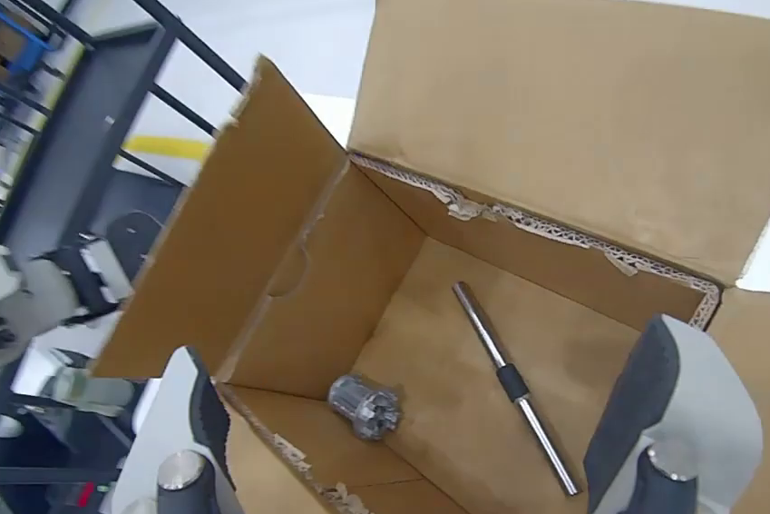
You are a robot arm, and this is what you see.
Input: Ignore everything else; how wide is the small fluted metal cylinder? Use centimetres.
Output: About 4.4 cm.
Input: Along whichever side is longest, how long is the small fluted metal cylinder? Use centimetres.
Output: My estimate is 7.4 cm.
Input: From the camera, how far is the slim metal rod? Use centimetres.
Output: The camera is 39.1 cm from the slim metal rod.
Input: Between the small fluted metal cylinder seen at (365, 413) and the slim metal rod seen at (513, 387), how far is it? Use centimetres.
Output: Roughly 13.5 cm in a straight line.
